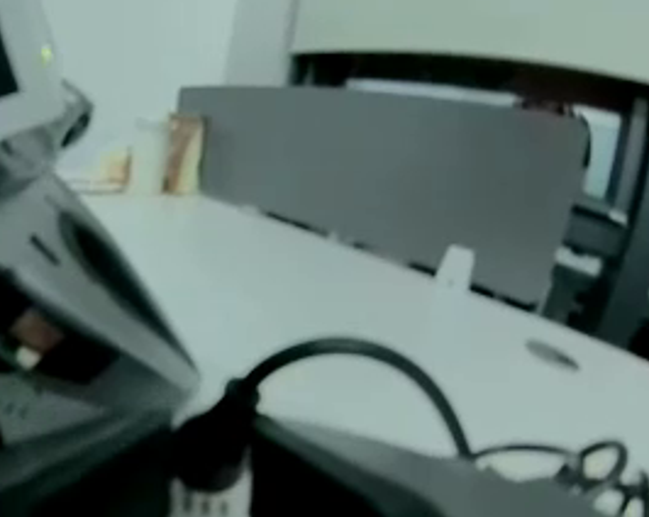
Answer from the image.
Determine whether the surface at x=413, y=118 is located at a distance greater than 31 centimeters from the camera. Reply YES or NO. -> YES
Determine whether the surface at x=159, y=76 is located at a distance greater than 72 centimeters from the camera. Reply YES or NO. -> YES
Determine whether the surface at x=408, y=257 is located at a distance greater than 45 centimeters from the camera. Reply YES or NO. -> YES
Determine whether the surface at x=15, y=103 is located at a distance greater than 3 centimeters from the camera. Reply YES or NO. -> YES
Determine whether the surface at x=25, y=15 is located at a distance greater than 2 centimeters from the camera. Reply YES or NO. -> YES
